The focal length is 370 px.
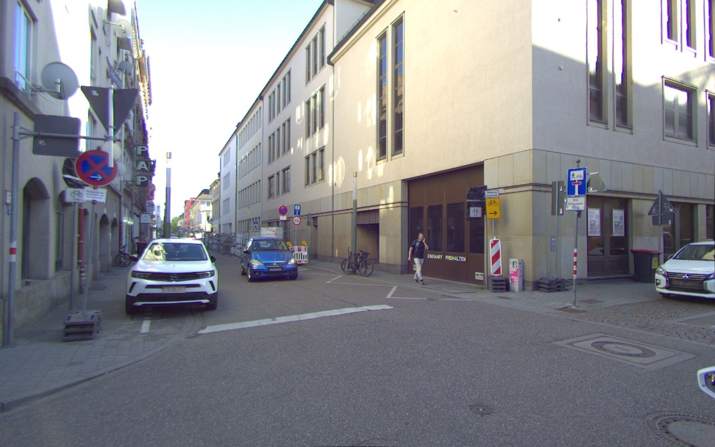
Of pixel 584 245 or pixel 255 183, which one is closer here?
pixel 584 245

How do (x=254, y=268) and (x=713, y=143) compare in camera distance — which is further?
(x=713, y=143)

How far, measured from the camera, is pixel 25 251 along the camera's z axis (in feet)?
24.1

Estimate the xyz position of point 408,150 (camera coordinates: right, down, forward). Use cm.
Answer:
(209, -317, 1590)

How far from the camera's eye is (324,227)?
24.1 metres

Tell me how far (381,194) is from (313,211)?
9182 mm

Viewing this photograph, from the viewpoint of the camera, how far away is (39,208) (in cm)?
747

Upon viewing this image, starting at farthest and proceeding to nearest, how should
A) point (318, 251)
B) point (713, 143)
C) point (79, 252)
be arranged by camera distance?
point (318, 251)
point (713, 143)
point (79, 252)

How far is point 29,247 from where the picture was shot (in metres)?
7.40

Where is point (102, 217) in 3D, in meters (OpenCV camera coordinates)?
(-10.98, -0.34, 15.59)

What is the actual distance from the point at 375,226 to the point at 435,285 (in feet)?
33.3

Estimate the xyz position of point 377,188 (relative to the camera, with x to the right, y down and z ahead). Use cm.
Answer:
(84, -180, 1816)

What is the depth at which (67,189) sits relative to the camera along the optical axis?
25.1ft

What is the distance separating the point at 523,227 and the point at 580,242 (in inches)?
93.6

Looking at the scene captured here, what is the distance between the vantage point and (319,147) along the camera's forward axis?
25062 millimetres

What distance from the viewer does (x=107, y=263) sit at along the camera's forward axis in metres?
16.1

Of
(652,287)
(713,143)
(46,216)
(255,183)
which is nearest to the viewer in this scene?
(46,216)

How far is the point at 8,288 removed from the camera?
17.6 feet

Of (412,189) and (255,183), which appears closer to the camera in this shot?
(412,189)

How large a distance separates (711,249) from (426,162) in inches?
366

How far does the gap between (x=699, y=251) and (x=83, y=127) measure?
60.7 ft

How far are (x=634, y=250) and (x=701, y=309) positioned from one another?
494 cm

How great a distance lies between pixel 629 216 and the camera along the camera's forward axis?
502 inches
